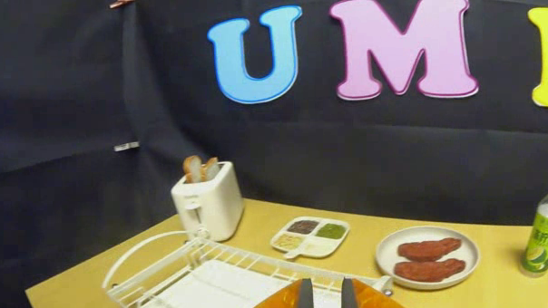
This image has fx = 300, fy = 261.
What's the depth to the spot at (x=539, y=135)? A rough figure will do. Around 20in.
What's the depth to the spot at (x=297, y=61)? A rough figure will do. Around 31in.
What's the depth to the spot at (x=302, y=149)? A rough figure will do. Around 33in.
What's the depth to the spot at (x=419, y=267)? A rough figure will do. Around 17in.
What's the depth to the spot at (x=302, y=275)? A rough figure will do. Around 20in.
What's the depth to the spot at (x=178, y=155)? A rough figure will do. Around 43in.
